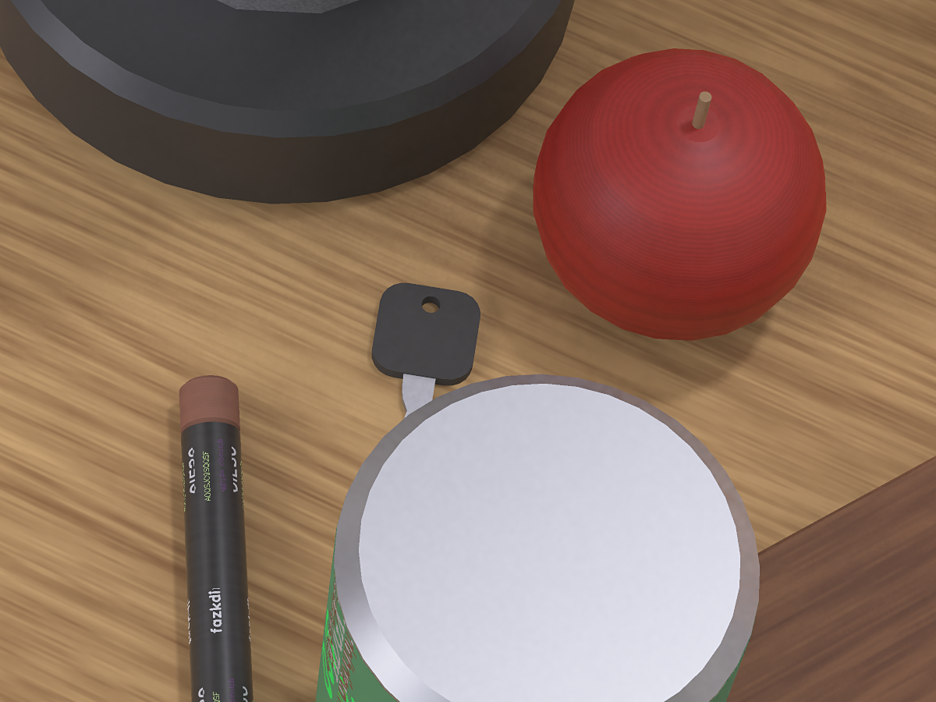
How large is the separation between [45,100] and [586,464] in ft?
0.649

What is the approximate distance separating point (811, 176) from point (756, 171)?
0.052 feet

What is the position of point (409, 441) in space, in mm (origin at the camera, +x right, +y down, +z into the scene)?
(-10, 16, 627)

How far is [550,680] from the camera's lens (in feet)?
1.993

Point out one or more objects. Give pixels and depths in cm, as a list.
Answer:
- key (425, 339): 75.9 cm

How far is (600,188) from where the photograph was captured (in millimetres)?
727

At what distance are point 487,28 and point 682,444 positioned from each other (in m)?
0.157

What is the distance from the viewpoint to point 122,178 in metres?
0.774

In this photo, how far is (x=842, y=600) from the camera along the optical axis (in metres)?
0.713

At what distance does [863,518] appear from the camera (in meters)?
0.722

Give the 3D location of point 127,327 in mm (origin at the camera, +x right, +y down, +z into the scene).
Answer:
(-72, -5, 757)

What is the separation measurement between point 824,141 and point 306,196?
0.117 m

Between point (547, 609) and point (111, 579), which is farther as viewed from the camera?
point (111, 579)

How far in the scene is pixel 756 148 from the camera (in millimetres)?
727

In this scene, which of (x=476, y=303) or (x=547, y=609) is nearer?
(x=547, y=609)

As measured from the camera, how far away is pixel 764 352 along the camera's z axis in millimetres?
767

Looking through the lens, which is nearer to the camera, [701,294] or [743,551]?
[743,551]

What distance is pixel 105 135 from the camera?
2.510 feet
